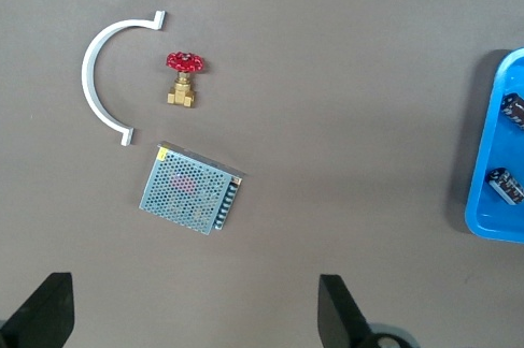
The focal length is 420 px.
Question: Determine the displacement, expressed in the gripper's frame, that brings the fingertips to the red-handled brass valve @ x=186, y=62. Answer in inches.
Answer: 1.5 in to the left; 5.1 in up; 16.1 in forward.

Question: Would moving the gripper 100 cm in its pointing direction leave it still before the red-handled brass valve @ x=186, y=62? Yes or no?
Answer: No.

